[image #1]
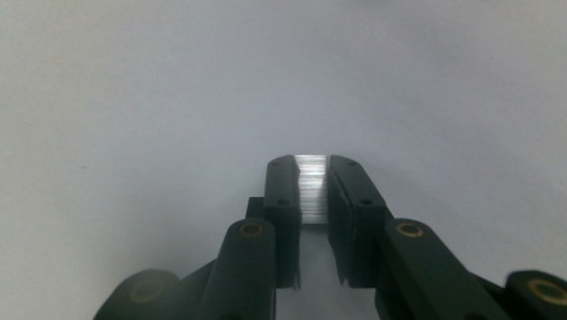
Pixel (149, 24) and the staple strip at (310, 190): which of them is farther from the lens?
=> Pixel (149, 24)
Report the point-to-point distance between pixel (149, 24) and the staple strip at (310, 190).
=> About 11.0cm
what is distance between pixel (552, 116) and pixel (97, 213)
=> About 18.0cm
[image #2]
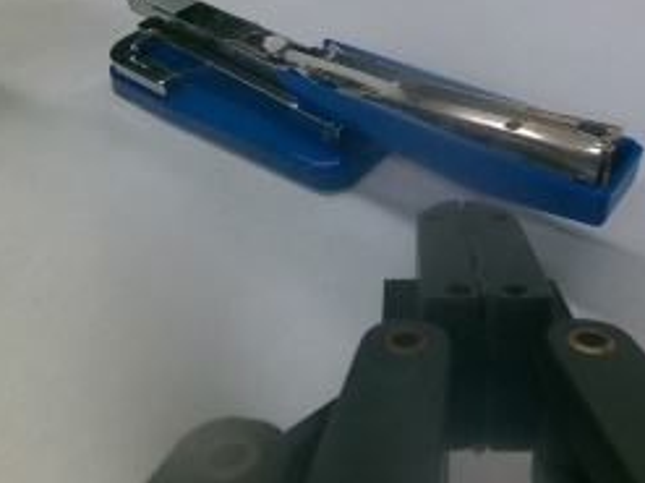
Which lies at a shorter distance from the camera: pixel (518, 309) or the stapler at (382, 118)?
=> Pixel (518, 309)
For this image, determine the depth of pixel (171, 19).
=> About 22.8cm
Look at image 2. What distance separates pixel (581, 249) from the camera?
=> About 15.6cm
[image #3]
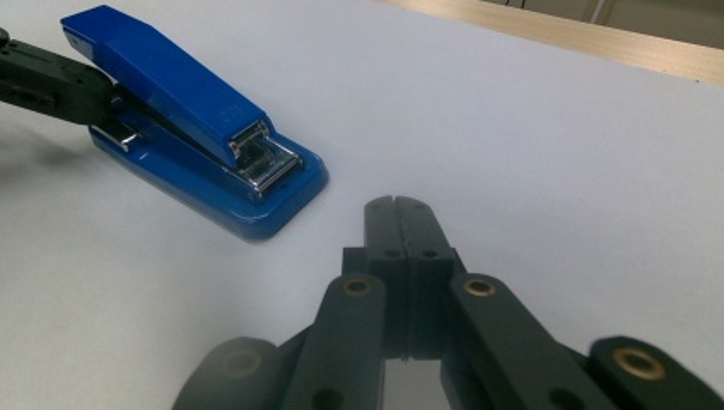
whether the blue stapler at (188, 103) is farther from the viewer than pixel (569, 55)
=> No
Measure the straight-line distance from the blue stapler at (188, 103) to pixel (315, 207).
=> About 6.5cm
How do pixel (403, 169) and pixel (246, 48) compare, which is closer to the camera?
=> Pixel (403, 169)
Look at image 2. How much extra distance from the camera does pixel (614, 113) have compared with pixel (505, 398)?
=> About 12.1cm
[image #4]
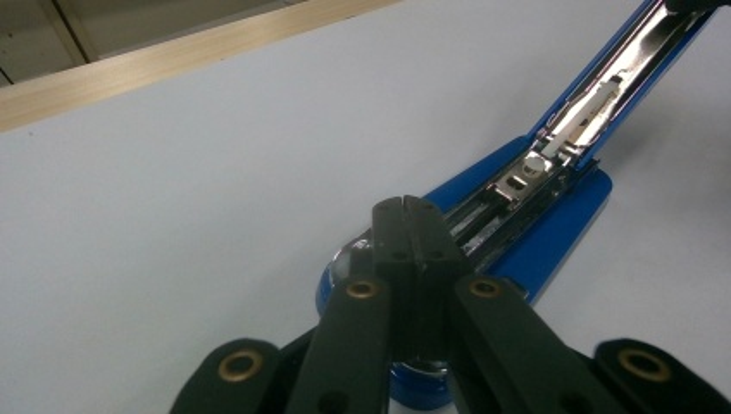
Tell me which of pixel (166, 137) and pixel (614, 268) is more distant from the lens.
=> Pixel (166, 137)
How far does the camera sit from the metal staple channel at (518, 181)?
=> About 13.1cm
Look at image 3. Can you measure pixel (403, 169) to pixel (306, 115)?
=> About 6.8cm
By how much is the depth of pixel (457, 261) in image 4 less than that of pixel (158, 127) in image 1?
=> 4.8cm
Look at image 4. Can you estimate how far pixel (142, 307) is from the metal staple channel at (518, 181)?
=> About 13.7cm
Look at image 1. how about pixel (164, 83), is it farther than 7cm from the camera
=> Yes
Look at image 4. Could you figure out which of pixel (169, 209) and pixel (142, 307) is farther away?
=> Pixel (169, 209)
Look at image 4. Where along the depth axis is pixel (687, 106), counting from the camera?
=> About 22.4cm
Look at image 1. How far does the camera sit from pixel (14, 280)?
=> About 11.6cm
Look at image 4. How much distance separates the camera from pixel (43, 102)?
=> About 24.3cm
